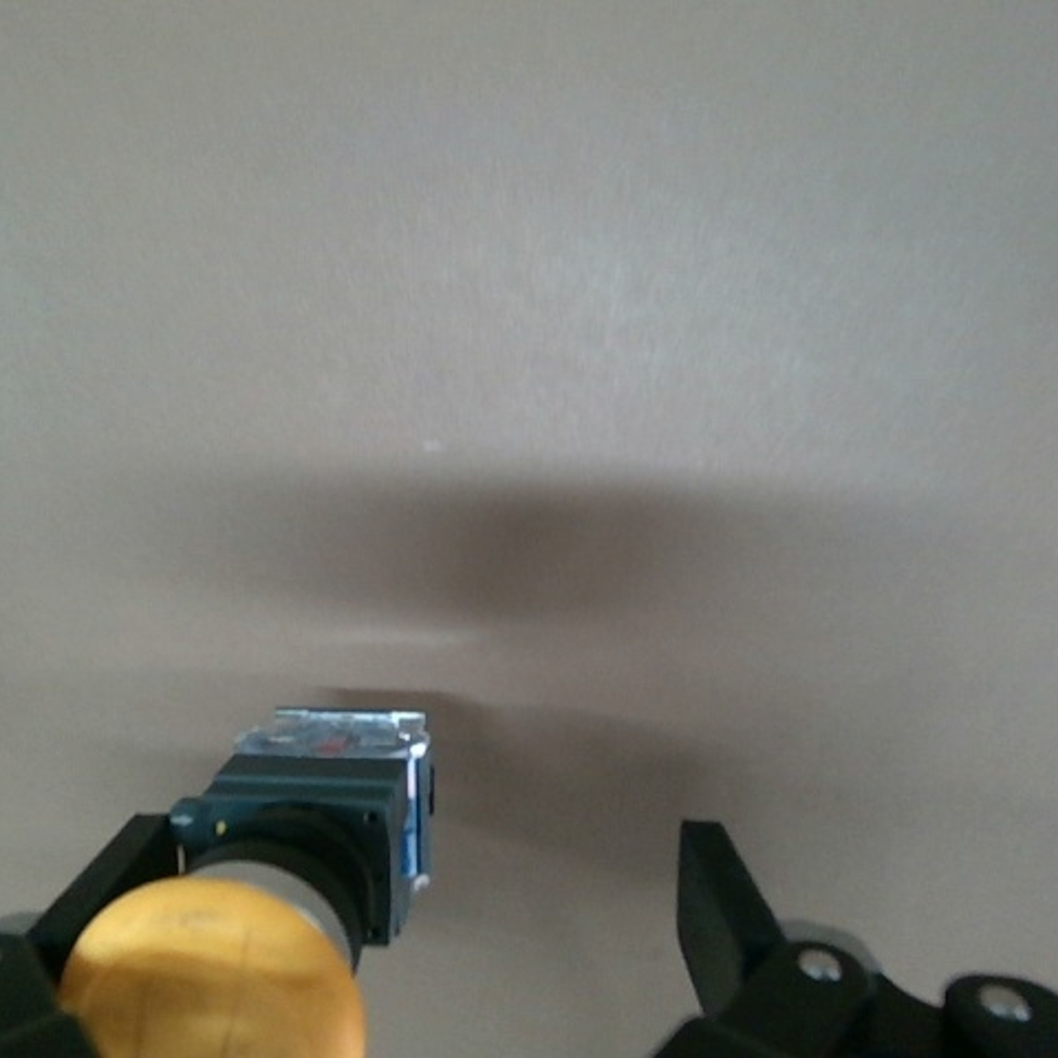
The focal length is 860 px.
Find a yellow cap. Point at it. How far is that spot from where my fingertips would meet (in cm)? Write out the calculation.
Where the fingertips would meet: pixel (436, 843), depth: about 16.4 cm
Yellow cap: pixel (195, 968), depth: about 10.5 cm
Forward = object depth - fingertip depth = 10.5 - 16.4 = -5.9 cm
Right of the fingertips: about -2.6 cm
Down from the fingertips: about -0.6 cm
Straight-line distance = sqrt(forward^2 + right^2 + down^2) = sqrt((-5.9)^2 + (-2.6)^2 + (-0.6)^2) = 6.5 cm
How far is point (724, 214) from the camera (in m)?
0.18
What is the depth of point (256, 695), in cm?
20.4
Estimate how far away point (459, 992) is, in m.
0.21
